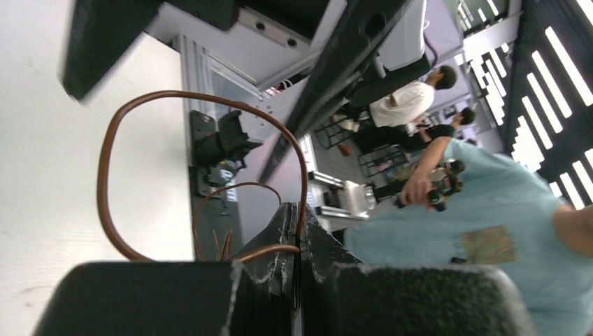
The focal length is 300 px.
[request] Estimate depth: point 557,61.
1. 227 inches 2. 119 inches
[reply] 2
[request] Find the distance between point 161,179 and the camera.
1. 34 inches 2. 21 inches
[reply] 2
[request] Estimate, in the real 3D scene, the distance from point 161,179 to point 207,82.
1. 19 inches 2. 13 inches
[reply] 2
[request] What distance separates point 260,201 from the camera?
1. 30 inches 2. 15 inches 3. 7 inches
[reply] 1
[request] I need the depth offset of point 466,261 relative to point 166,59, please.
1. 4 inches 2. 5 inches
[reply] 2
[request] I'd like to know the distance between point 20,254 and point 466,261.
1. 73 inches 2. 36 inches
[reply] 2
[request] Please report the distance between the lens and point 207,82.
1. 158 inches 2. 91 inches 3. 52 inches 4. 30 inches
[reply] 4
